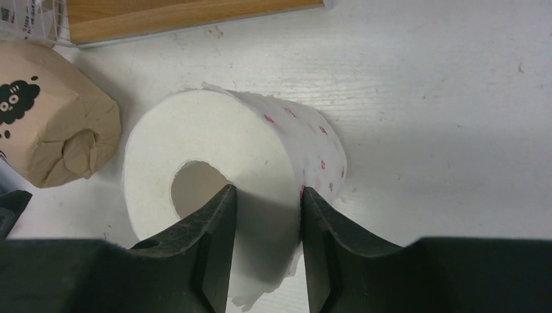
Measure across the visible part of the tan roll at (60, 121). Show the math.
True size ≈ 13.5 cm
Endpoints: (60, 55), (60, 184)
Size in pixels = 184 − 55 = 129 px
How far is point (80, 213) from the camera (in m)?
0.366
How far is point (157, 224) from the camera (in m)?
0.159
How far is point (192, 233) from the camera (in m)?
0.083
